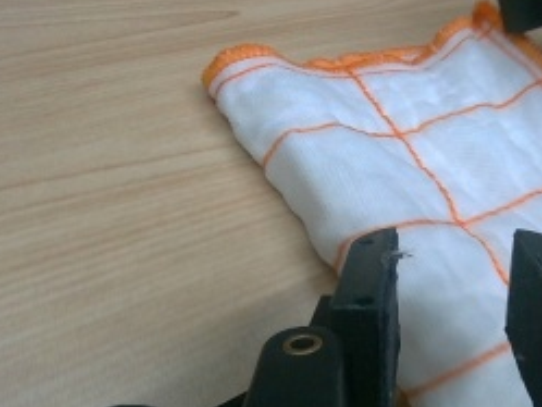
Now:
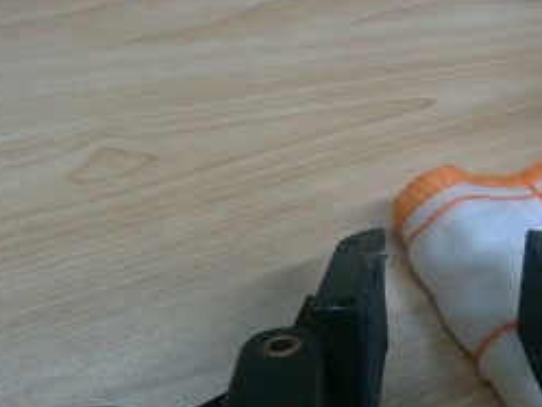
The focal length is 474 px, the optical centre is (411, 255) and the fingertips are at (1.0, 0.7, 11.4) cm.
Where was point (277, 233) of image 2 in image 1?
[91, 99]
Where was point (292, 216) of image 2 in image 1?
[102, 88]
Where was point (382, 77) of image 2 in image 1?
out of view
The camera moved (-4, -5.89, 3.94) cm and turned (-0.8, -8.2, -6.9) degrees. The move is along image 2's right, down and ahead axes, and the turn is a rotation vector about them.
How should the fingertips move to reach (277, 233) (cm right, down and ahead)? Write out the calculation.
In image 1: (91, 99)
Lens distortion: small
Without the rotation = (91, 99) rotated by (0.8, 8.2, 6.9) degrees = (199, 73)
Parallax in y = 73 - 233 = -160 px
Pixels from centre = 73 - 255 = -182 px
Depth = (focal length * move down - pixels from centre * move ahead) / parallax = (474 * (-5.89) - (-182) * 3.94) / (-160) = (-2791.86 - (-717.08)) / (-160) = -2074.78 / (-160) = 13.0 cm
Right of the camera = (x - centre x) * depth / focal length = (277 - 411) * 13.0 / 474 = -3.7 cm
Down from the camera = (y - centre y) * depth / focal length = (233 - 255) * 13.0 / 474 = -0.6 cm
Offset = (right, down, depth) - fingertips = (-3.7, -0.6, 13.0) - (1.0, 0.7, 11.4) = (-4.7, -1.3, 1.6) cm
Between the fingers? no
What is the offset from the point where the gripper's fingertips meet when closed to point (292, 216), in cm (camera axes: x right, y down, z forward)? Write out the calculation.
In image 1: (102, 88)
Lens distortion: small
Without the rotation = (102, 88) rotated by (0.8, 8.2, 6.9) degrees = (210, 64)
Parallax in y = 64 - 216 = -152 px
Pixels from centre = 64 - 255 = -191 px
Depth = (focal length * move down - pixels from centre * move ahead) / parallax = (474 * (-5.89) - (-191) * 3.94) / (-152) = (-2791.86 - (-752.54)) / (-152) = -2039.32 / (-152) = 13.4 cm
Right of the camera = (x - centre x) * depth / focal length = (292 - 411) * 13.4 / 474 = -3.4 cm
Down from the camera = (y - centre y) * depth / focal length = (216 - 255) * 13.4 / 474 = -1.1 cm
Offset = (right, down, depth) - fingertips = (-3.4, -1.1, 13.4) - (1.0, 0.7, 11.4) = (-4.4, -1.8, 2.0) cm
Between the fingers? no
